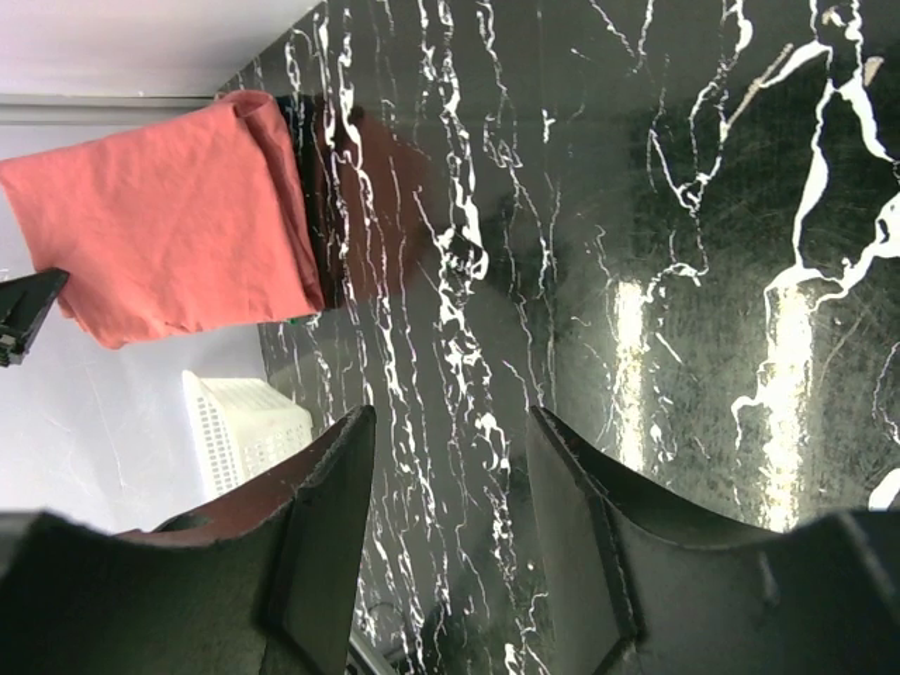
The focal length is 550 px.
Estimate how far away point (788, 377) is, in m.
0.212
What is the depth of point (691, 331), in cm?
24.1
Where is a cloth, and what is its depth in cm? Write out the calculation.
Position in the image: (173, 221)
Edges: (59, 266), (302, 194)
Apparent size = sqrt((302 - 59)^2 + (266 - 194)^2) = 253 px
True size: about 25.4 cm
Depth = focal length * true size / apparent size = 550 * 25.4 / 253 = 55.2 cm
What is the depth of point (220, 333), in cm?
81.9
